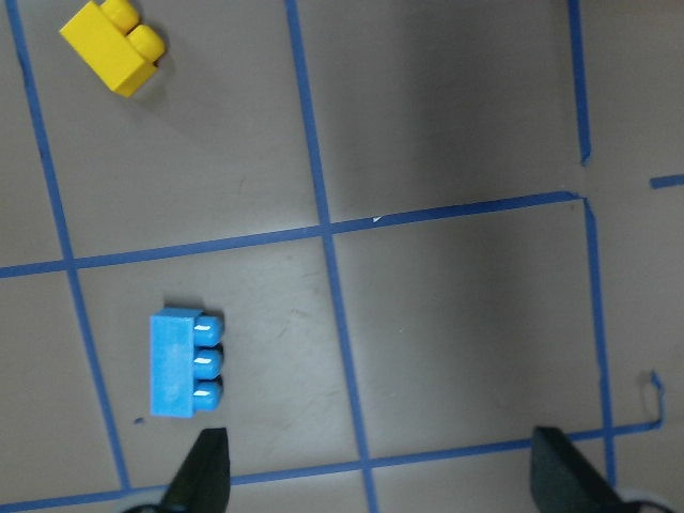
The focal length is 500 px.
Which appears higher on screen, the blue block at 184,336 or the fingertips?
In the picture, the blue block at 184,336 appears higher than the fingertips.

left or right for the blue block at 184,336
With respect to the fingers, the blue block at 184,336 is located on the left.

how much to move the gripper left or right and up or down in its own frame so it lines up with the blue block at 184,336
The in-plane displacement from the gripper axis to the blue block at 184,336 amounts to 15.7 cm left and 4.3 cm down.

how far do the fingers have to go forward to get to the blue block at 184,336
Projected onto the approach axis, the distance from the fingertips to the blue block at 184,336 comes to 27.5 cm.

